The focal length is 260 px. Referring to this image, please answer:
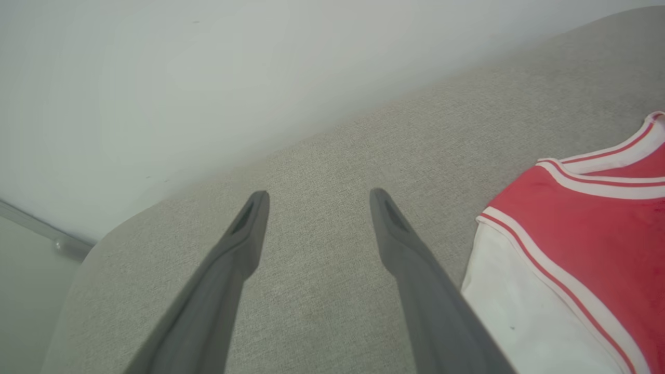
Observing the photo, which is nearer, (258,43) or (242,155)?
(258,43)

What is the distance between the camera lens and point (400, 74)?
563mm

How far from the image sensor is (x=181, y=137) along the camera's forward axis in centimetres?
52.1

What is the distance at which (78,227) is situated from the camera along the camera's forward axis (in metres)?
0.61

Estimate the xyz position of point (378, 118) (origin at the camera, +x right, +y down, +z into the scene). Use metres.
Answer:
(0.069, -0.089, 0.380)

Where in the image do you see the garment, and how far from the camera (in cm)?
(587, 228), 19.0 cm

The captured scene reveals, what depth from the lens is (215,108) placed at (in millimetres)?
499

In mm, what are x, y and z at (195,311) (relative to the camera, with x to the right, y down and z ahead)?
(-32, 31, 58)

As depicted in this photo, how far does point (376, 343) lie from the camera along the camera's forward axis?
0.19 m

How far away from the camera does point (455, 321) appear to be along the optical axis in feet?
0.18

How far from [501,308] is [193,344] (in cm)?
21.4

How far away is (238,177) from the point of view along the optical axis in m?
0.38

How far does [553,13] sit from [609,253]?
0.67m

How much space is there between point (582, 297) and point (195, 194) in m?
0.44

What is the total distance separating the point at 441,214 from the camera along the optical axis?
244 millimetres

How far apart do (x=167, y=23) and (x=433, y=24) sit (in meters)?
0.48

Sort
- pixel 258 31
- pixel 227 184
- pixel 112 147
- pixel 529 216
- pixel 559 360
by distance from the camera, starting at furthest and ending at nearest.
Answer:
pixel 112 147, pixel 258 31, pixel 227 184, pixel 529 216, pixel 559 360

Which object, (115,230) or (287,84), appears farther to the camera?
(287,84)
